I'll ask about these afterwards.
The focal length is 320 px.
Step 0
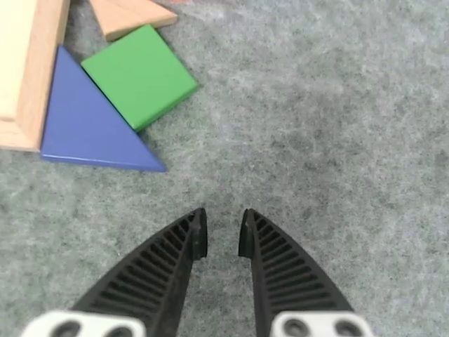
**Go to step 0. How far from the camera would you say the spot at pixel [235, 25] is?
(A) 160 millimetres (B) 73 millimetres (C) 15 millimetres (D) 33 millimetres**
A

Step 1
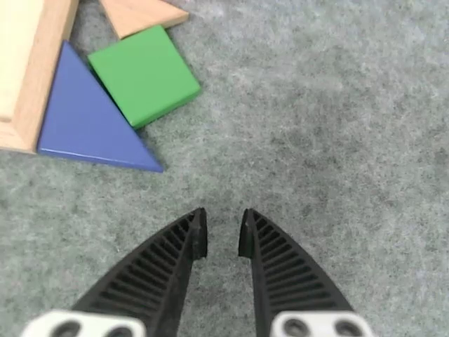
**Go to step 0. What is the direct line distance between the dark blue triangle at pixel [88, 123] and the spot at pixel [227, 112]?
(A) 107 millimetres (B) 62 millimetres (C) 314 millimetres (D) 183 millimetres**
B

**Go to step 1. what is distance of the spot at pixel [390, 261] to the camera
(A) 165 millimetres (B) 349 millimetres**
A

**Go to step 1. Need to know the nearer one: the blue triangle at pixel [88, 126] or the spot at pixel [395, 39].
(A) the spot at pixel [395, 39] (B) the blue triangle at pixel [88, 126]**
B

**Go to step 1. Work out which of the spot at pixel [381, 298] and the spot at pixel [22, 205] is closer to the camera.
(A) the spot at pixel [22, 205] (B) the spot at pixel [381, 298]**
A

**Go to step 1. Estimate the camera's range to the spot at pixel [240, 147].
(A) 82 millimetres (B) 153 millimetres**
B

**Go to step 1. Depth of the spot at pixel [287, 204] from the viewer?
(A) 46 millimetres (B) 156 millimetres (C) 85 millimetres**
B

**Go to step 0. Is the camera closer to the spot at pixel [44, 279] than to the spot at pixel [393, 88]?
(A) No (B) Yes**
B

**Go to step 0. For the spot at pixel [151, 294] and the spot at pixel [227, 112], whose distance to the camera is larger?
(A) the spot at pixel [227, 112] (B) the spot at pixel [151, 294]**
A

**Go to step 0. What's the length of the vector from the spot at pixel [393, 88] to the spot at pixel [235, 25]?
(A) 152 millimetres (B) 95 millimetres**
B

